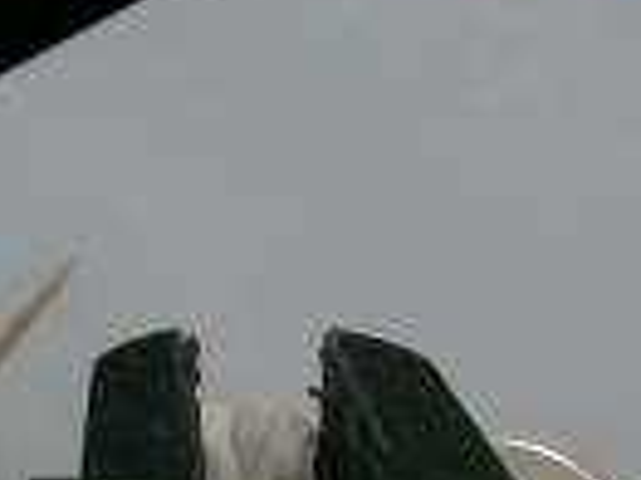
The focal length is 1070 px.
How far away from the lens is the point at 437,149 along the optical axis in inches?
15.99

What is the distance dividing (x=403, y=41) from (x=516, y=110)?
0.251 ft

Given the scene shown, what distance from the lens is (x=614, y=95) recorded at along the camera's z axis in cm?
41.1

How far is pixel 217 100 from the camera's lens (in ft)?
1.520

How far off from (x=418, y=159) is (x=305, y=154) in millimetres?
44

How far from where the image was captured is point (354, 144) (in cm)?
41.8

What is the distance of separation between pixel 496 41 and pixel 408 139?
0.072 m

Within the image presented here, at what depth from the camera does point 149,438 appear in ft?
0.266

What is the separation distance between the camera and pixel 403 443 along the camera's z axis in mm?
80

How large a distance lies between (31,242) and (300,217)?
10.7 cm

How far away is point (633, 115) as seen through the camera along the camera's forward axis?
400 mm

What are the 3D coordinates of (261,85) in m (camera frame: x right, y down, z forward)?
(-0.027, -0.065, 0.466)

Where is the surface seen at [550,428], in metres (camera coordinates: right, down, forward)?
(0.061, 0.052, 0.296)

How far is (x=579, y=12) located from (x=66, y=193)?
0.725ft

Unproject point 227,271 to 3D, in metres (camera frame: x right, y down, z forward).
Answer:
(-0.033, 0.011, 0.372)

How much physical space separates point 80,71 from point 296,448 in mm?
444

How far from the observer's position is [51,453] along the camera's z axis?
0.316 m

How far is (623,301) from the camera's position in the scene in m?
0.329
